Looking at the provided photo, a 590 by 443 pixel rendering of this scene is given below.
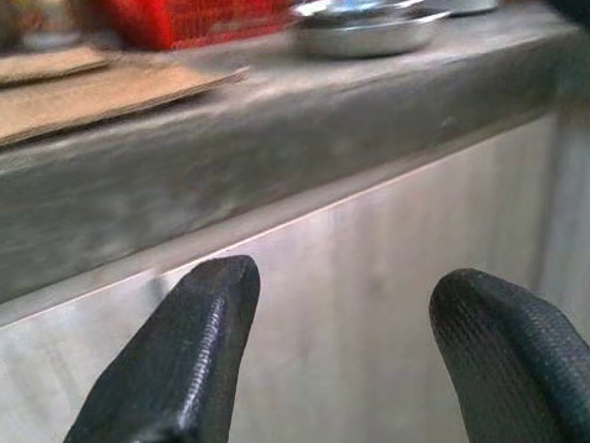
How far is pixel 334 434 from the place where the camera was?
1.805 feet

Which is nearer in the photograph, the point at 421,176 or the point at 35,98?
the point at 35,98

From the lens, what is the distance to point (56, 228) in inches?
12.24

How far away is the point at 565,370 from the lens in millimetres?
62

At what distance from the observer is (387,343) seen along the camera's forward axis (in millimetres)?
544

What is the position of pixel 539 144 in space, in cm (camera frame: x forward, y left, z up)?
(57.4, -28.3, 8.9)

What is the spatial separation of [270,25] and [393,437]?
22.96 inches

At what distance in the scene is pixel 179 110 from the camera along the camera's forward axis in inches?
13.83

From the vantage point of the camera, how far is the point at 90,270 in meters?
0.334

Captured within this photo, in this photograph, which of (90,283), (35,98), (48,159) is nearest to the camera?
(48,159)

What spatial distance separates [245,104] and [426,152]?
19.4cm

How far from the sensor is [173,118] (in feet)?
1.113

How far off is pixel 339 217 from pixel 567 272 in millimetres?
400

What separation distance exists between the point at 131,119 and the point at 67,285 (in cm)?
11.6

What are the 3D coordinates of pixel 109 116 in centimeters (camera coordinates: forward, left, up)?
(33.4, 12.1, 6.8)

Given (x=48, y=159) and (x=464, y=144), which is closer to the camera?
(x=48, y=159)

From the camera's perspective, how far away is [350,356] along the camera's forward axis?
1.692 ft

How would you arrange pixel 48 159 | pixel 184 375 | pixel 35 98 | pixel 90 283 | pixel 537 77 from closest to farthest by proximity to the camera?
pixel 184 375 → pixel 48 159 → pixel 90 283 → pixel 35 98 → pixel 537 77

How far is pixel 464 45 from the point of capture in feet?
1.705

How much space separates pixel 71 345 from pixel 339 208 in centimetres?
23.1

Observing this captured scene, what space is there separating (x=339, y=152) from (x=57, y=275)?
22.8cm

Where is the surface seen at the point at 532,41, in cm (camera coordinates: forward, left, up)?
(50.7, -24.2, 18.3)

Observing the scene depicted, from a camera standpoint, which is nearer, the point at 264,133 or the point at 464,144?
the point at 264,133
